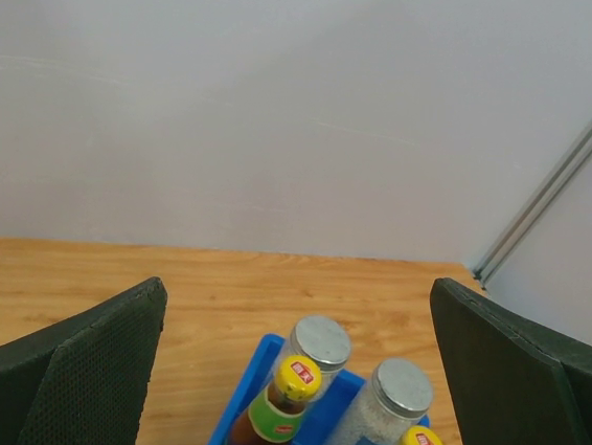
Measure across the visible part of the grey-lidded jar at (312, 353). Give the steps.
Real size ≈ 5.5 cm
Edges: (288, 337), (339, 372)
Apparent size = √((339 − 288)² + (372 − 337)²) = 62 px
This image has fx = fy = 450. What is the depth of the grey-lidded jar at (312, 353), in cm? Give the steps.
Depth = focal length × real size / apparent size = 450 × 5.5 / 62 = 39.9 cm
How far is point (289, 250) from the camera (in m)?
0.747
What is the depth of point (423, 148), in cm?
69.3
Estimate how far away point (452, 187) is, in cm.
77.5
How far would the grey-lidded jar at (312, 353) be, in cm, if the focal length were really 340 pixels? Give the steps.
Depth = focal length × real size / apparent size = 340 × 5.5 / 62 = 30.2 cm
